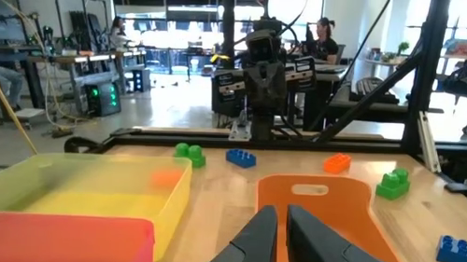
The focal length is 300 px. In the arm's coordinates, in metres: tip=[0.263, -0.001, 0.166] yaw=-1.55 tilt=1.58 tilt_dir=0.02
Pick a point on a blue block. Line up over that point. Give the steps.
Blue block: at (466, 255)
Spot straight below the gripper: below the picture
Offset right in the picture ≈ 0.240 m
Offset up in the picture ≈ 0.197 m
Picture right, in the arm's axes = (cos(yaw), sin(yaw)) = (cos(-1.55), sin(-1.55)) = (0.021, -1.000)
Picture up, in the arm's axes = (-sin(yaw), cos(yaw)) = (1.000, 0.021)
Move = offset right · picture right + offset up · picture up = 0.240 · (0.021, -1.000) + 0.197 · (1.000, 0.021) = (0.202, -0.236) m
Goal = tip + move = (0.263, -0.001) + (0.202, -0.236) = (0.465, -0.237) m
Length of the move = √(0.202² + (-0.236)²) = 0.311 m
Lined up before the move (within 0.02 m)? 0.311 ≥ 0.02, so no
